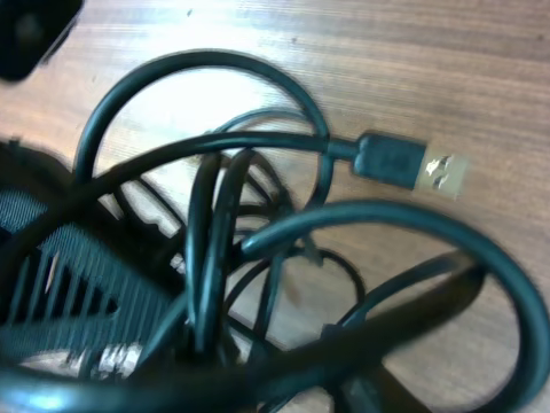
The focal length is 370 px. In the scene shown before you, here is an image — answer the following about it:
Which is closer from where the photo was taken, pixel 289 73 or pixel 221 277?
pixel 221 277

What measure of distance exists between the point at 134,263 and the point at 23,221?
0.030 meters

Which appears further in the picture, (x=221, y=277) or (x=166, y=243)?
(x=166, y=243)

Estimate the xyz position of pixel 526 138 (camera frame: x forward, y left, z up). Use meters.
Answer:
(0.229, -0.153, 0.042)

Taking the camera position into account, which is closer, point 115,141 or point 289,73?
point 289,73

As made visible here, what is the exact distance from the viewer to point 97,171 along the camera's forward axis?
1.194ft

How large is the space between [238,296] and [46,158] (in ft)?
0.694

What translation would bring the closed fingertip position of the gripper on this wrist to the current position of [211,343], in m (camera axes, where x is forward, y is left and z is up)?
(-0.009, 0.012, 0.003)

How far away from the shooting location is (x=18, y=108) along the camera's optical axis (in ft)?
1.334

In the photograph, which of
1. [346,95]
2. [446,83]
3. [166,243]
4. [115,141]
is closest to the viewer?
[166,243]

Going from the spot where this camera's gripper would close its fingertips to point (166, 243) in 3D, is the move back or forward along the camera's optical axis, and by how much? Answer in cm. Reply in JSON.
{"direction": "forward", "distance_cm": 2.1}

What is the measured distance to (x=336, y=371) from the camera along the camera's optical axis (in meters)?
0.071

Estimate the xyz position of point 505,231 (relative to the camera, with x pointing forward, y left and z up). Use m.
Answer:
(0.235, -0.145, -0.015)

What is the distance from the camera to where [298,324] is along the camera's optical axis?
0.956 feet

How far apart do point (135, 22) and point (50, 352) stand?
0.325 m

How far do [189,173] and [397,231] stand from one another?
0.178 metres

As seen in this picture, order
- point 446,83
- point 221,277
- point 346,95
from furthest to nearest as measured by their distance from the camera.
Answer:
point 346,95
point 446,83
point 221,277

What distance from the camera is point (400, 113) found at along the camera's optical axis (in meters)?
0.255

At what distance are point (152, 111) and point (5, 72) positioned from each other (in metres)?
0.222

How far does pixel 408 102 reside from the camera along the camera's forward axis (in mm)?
253

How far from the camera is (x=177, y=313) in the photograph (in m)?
0.092

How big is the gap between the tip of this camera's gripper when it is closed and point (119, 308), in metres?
0.041

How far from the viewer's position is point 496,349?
0.240 metres

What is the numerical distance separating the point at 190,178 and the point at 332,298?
156 millimetres

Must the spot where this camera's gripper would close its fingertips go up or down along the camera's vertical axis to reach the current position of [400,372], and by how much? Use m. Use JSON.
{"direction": "down", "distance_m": 0.082}

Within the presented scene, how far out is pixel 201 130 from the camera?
31.6 cm

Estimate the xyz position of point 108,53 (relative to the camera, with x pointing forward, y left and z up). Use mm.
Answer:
(353, 161, 148)
